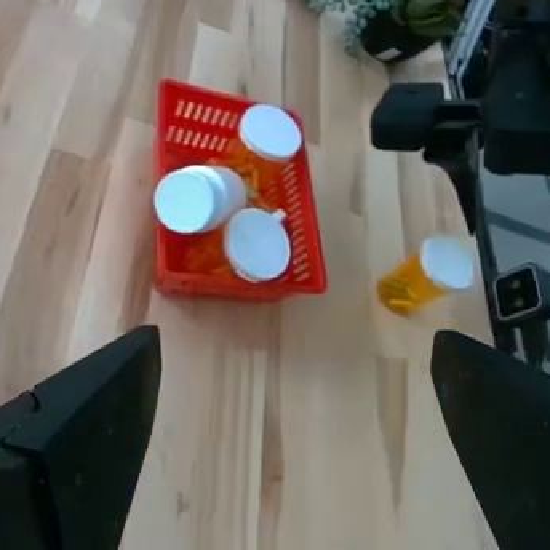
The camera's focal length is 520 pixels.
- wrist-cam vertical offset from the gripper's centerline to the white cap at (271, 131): Up by 2.0 centimetres.
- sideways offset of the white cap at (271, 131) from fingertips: Left by 0.2 centimetres.
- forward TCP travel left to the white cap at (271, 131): 27.8 centimetres.
